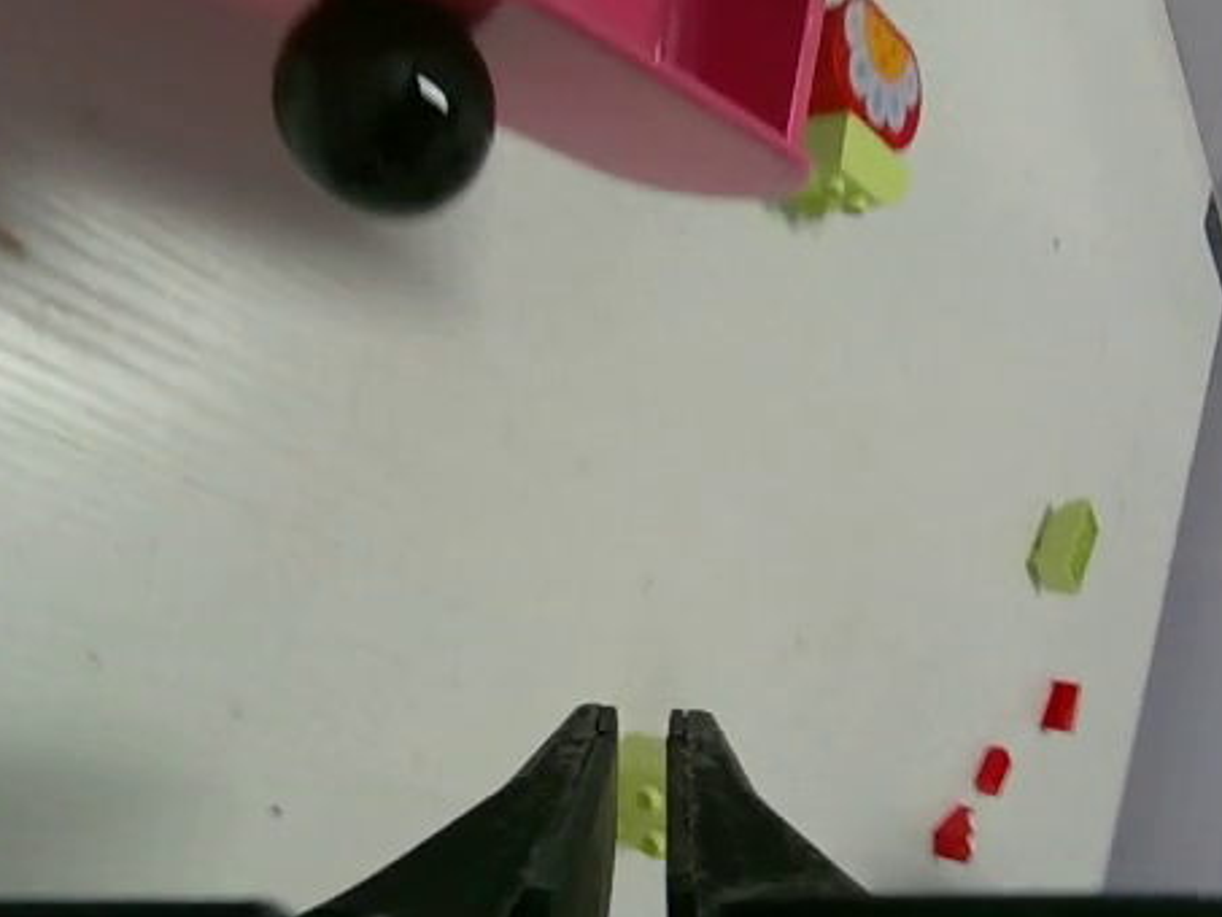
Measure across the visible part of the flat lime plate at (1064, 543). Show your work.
Physical size ~ 5.7 cm
Edge pixels: (1049, 591), (1079, 499)
Size in pixels = sqrt((1079 - 1049)**2 + (591 - 499)**2) = 97 px
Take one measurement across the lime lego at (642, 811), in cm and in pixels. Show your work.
Physical size ~ 3.8 cm
Edge pixels: (642, 734), (642, 853)
Size in pixels = 853 - 734 = 119 px
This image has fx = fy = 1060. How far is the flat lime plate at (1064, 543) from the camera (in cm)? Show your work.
Depth = focal length * physical size / size in pixels = 1060 * 5.7 / 97 = 62.3 cm
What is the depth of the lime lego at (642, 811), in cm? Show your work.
Depth = focal length * physical size / size in pixels = 1060 * 3.8 / 119 = 33.8 cm
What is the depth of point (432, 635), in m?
0.28
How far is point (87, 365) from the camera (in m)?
0.20
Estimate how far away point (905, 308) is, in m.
0.46
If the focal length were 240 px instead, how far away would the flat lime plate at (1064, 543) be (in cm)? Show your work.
Depth = focal length * physical size / size in pixels = 240 * 5.7 / 97 = 14.1 cm
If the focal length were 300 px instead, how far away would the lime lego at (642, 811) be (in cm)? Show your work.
Depth = focal length * physical size / size in pixels = 300 * 3.8 / 119 = 9.6 cm
